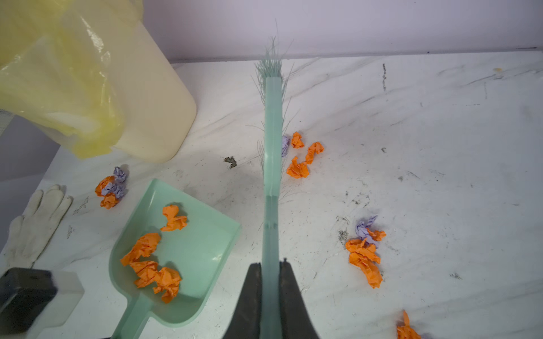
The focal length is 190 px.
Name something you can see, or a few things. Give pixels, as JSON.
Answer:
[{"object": "green brush", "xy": [272, 132]}]

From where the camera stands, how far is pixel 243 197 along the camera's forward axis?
0.379 meters

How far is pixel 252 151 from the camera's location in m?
0.411

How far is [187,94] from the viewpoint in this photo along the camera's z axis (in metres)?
0.433

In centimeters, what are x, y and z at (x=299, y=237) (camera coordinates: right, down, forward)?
(5.5, 12.0, 33.3)

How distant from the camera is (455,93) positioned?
0.369 meters

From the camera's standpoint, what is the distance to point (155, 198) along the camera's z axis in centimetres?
27.3

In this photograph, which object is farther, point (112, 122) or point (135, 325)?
point (112, 122)

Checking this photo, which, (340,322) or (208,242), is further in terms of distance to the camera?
(340,322)

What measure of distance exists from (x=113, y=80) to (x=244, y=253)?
0.325 metres

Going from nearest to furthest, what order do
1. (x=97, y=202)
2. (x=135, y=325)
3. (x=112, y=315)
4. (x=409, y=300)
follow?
(x=135, y=325), (x=409, y=300), (x=112, y=315), (x=97, y=202)

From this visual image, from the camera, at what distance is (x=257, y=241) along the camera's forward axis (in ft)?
1.128

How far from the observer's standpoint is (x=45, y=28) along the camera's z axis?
20.4cm

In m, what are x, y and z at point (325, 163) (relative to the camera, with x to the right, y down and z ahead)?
(0.112, 0.000, 0.370)

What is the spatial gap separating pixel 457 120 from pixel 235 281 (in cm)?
48.4

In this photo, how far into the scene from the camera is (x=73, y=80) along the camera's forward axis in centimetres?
23.8

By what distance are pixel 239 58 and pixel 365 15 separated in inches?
12.50

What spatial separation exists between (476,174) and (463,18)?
28.7cm
